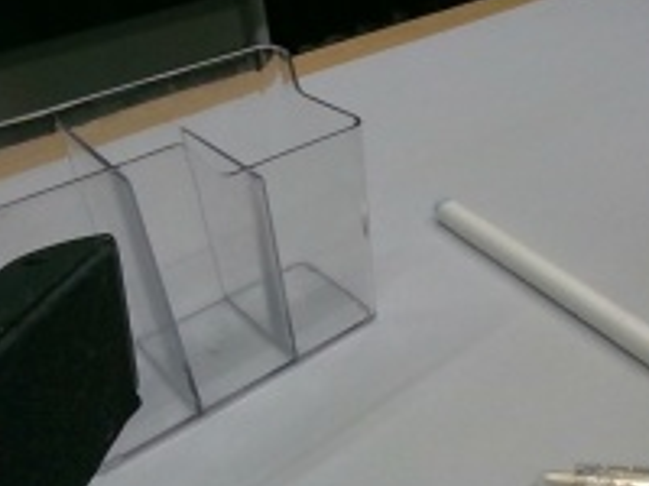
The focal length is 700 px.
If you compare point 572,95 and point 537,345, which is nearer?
point 537,345

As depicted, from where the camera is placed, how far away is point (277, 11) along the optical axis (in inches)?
99.09

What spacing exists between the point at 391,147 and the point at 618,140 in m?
0.134

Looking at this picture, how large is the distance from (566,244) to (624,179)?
0.075 m

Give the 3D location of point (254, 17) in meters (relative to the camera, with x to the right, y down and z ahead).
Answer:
(-0.178, -0.599, 1.954)

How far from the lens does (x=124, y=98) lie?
25.8 cm

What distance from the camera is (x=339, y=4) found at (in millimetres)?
2636

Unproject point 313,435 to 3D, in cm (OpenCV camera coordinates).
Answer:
(-0.3, 6.7, 24.1)

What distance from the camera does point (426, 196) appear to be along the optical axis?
1.229ft

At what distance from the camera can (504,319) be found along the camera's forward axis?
0.280 metres

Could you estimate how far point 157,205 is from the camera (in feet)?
0.694

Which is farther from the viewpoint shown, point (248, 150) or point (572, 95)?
point (572, 95)

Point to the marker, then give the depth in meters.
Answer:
[556,289], 0.278 meters

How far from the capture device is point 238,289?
0.242m

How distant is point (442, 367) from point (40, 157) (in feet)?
0.520

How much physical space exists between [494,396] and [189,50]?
1862 mm

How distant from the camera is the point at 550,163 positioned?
389 millimetres
